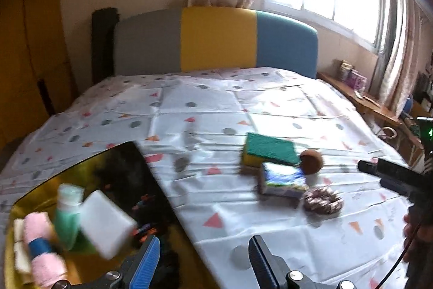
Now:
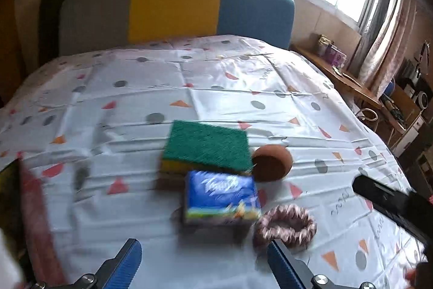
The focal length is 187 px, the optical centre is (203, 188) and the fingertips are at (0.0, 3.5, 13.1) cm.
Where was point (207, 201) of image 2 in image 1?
[276, 178]
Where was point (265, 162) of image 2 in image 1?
[307, 160]
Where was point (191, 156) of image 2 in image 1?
[263, 153]
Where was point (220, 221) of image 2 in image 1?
[284, 190]
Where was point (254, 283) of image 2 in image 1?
[307, 232]
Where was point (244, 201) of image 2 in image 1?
[298, 180]
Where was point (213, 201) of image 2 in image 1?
[280, 178]
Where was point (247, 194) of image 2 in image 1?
[299, 176]
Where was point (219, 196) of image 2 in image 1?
[283, 176]
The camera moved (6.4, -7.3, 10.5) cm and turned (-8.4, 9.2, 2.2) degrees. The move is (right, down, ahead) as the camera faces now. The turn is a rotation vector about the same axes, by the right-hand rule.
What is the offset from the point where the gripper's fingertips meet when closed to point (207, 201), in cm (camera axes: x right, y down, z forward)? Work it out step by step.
In image 1: (276, 178)
Lens distortion: small
Without the rotation = (276, 178) rotated by (8.4, -9.2, -2.2) degrees = (243, 149)
Parallax in y = 149 - 201 = -52 px
Pixels from centre = 149 - 188 = -39 px
Depth = (focal length * move down - pixels from centre * move ahead) / parallax = (187 * (-7.3) - (-39) * 10.5) / (-52) = (-1365.1 - (-409.5)) / (-52) = -955.6 / (-52) = 18.4 cm
Right of the camera = (x - centre x) * depth / focal length = (207 - 203) * 18.4 / 187 = 0.4 cm
Down from the camera = (y - centre y) * depth / focal length = (201 - 188) * 18.4 / 187 = 1.3 cm
From the fingertips = (right, down, depth) - fingertips = (0.4, 1.3, 18.4) - (0.0, 3.5, 13.1) = (0.4, -2.2, 5.3) cm
If I closed now, would that point be between the fingertips? no
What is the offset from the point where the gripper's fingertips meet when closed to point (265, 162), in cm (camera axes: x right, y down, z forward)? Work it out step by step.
In image 1: (307, 160)
Lens distortion: too large to triangulate
Estimated depth ~ 21.0 cm
Right of the camera ~ 7.2 cm
Down from the camera ~ -3.0 cm
From the fingertips = (right, down, depth) - fingertips = (7.2, -3.0, 21.0) - (0.0, 3.5, 13.1) = (7.2, -6.5, 7.9) cm
If I closed now, would that point be between the fingertips? no
